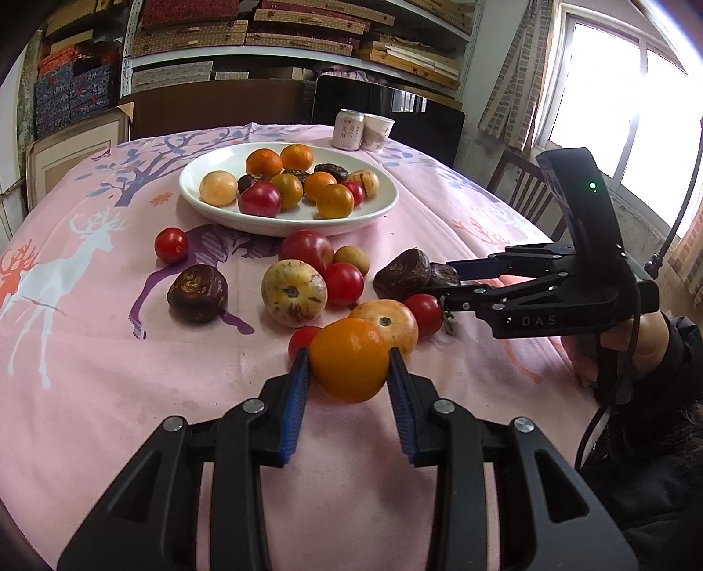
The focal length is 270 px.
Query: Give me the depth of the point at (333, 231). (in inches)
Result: Somewhere near 9.0 in.
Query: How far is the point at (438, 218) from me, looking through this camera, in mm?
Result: The camera is 338 mm from the point at (438, 218).
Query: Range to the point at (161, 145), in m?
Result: Its depth is about 0.421 m.
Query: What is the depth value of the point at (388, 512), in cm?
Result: The point at (388, 512) sits about 9.3 cm away.
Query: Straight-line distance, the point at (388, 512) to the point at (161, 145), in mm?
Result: 678 mm or so.
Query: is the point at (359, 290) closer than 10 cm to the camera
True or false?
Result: False
